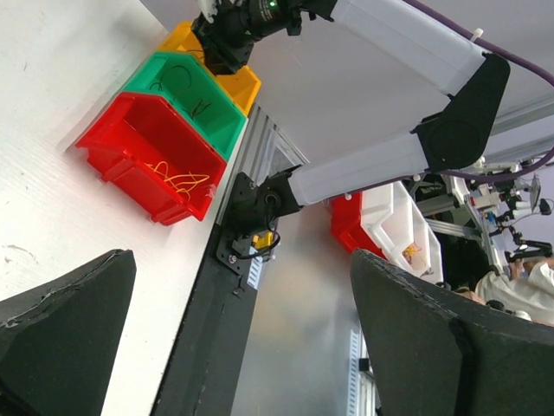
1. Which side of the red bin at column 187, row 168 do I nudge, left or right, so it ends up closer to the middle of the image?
Left
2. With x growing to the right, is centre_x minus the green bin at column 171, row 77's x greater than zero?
Yes
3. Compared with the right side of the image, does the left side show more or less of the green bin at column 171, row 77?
More
